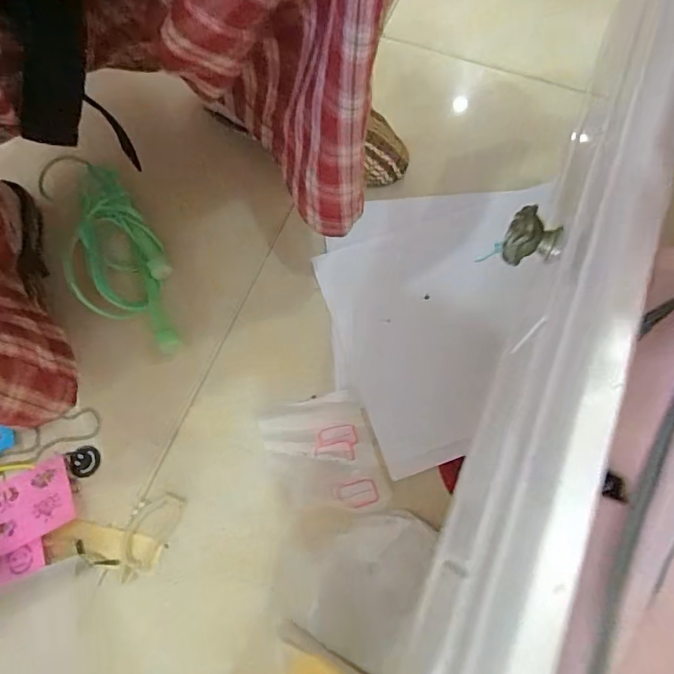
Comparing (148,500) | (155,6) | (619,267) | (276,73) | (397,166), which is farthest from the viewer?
(397,166)

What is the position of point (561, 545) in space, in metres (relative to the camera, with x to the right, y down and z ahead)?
(0.066, 0.061, 0.147)

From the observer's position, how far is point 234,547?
1.353 ft

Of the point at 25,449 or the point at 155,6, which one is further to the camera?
the point at 25,449

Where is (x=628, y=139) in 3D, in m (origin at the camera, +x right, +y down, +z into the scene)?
(0.120, -0.081, 0.205)

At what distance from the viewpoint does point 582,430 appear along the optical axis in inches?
6.21

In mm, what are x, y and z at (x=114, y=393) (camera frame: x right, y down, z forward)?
(-205, 52, 461)

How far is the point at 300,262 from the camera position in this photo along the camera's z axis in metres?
0.494

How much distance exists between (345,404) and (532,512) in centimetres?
29.1

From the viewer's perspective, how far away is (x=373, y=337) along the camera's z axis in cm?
46.9

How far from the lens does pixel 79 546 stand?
411 mm

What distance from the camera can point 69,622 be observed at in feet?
1.294

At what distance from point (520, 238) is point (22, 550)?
43.4 cm

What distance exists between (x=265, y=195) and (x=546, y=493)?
43.2 cm

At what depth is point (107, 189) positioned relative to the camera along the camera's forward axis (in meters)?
0.481

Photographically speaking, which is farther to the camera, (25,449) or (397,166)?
(397,166)

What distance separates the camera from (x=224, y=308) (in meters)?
0.481

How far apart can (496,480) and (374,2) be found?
21.5 cm

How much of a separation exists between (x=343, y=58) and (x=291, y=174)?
0.147m

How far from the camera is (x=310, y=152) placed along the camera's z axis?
0.333m

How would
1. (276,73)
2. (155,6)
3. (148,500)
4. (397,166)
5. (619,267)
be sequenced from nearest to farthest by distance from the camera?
1. (619,267)
2. (155,6)
3. (276,73)
4. (148,500)
5. (397,166)

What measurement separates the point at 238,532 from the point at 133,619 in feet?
0.338

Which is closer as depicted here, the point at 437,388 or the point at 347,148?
the point at 347,148
